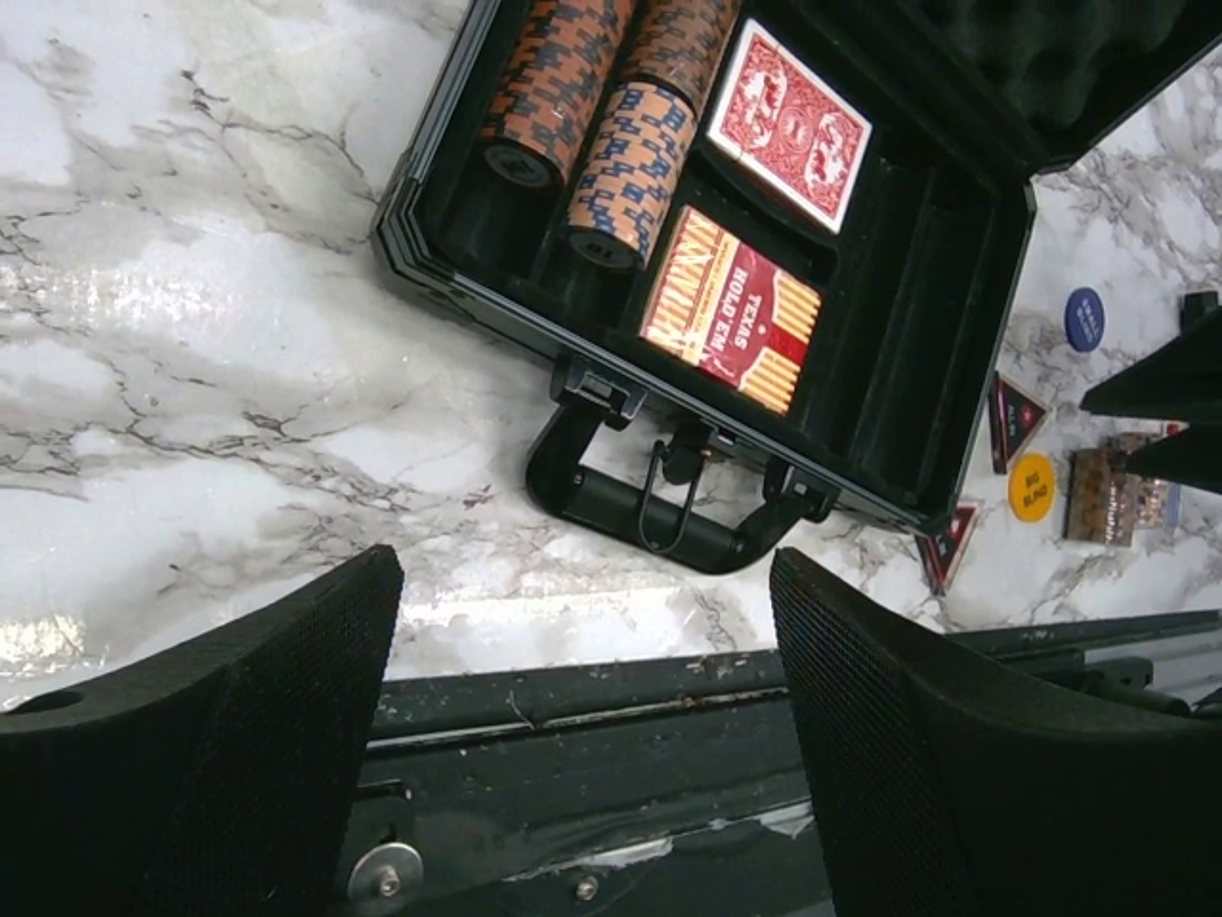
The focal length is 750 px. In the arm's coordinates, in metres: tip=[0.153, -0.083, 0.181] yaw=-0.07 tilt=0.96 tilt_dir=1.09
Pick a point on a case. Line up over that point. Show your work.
Case: at (982, 94)
Spot straight below the gripper: (382, 506)
Offset right in the image ~ 0.286 m
Offset up in the image ~ 0.207 m
Image right, in the arm's axes = (cos(yaw), sin(yaw)) = (cos(-0.07), sin(-0.07)) = (0.998, -0.070)
Image up, in the arm's axes = (-sin(yaw), cos(yaw)) = (0.070, 0.998)
Move = offset right * image right + offset up * image up = 0.286 * (0.998, -0.070) + 0.207 * (0.070, 0.998) = (0.300, 0.187) m
Target = tip + move = (0.153, -0.083) + (0.300, 0.187) = (0.453, 0.104) m
Distance to move = sqrt(0.300**2 + 0.187**2) = 0.354 m
Lined up before the move (within 0.02 m)? 0.354 >= 0.02, so no
